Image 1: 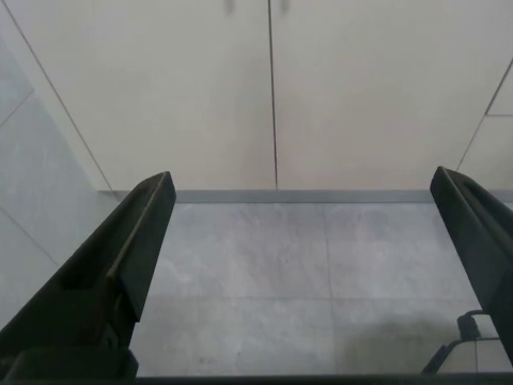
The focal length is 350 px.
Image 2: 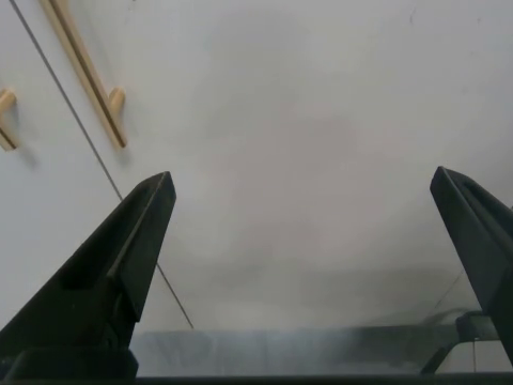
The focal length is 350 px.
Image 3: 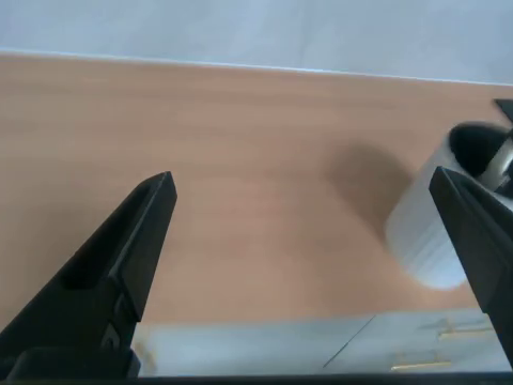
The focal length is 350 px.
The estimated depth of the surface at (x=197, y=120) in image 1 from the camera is 714 mm.
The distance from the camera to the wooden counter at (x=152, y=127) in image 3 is 623 mm.
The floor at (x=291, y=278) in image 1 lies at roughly 843 mm from the camera.
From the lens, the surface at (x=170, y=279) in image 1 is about 869 mm away.
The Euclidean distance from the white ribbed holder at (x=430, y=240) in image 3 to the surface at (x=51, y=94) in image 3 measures 672 mm.
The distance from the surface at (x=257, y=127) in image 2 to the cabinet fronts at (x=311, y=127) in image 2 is 40 mm.
